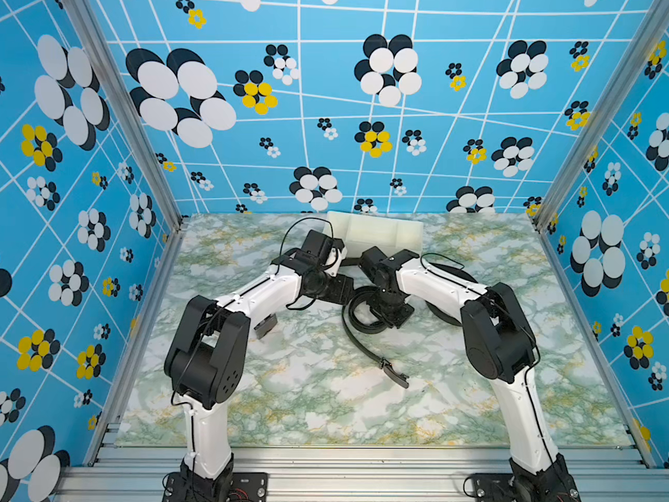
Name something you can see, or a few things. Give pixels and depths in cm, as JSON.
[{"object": "aluminium front frame rail", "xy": [317, 499], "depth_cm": 75.6}]
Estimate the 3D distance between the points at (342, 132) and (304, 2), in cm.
31.5
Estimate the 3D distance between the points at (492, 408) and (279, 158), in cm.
83.5
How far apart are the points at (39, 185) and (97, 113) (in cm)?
27.7
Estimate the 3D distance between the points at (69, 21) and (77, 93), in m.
0.140
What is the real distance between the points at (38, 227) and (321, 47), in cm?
68.6
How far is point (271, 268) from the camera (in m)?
0.682
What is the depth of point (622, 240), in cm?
92.6
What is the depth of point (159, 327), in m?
0.994
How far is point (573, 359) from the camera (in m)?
0.929
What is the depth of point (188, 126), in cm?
100.9
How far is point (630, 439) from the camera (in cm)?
82.3
